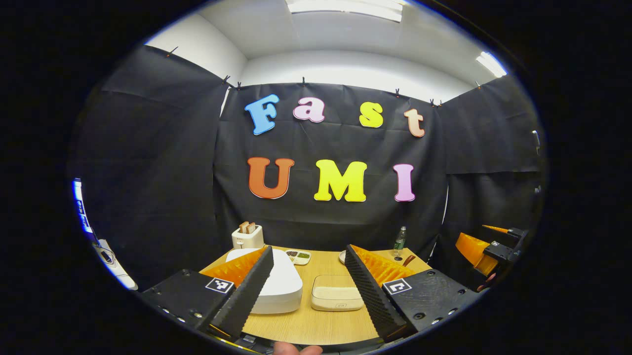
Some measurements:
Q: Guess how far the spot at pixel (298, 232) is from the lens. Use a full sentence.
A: From the lens, the spot at pixel (298, 232) is about 975 millimetres away.
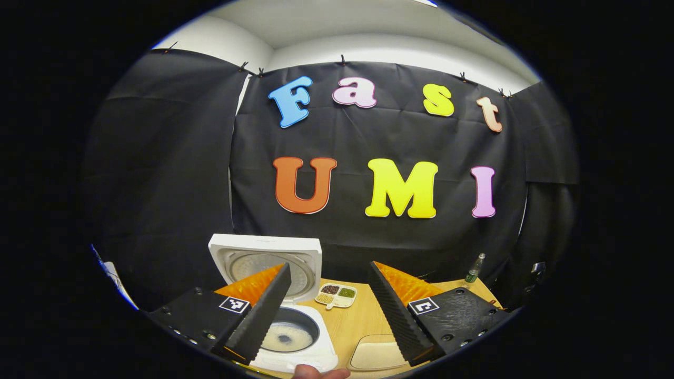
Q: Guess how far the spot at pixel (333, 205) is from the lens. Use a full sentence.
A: From the lens, the spot at pixel (333, 205) is about 776 millimetres away.
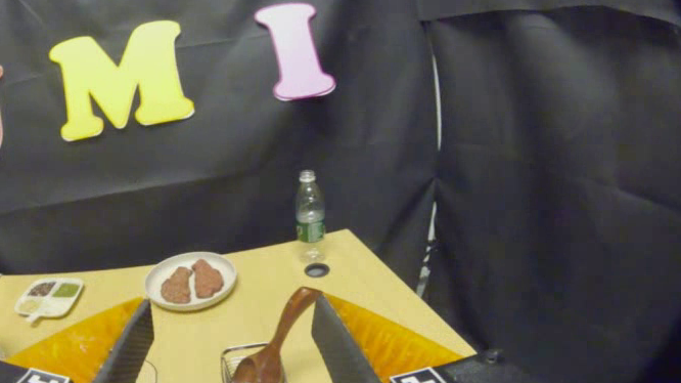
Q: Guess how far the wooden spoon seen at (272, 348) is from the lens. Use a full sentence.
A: From the lens, the wooden spoon seen at (272, 348) is about 350 millimetres away.
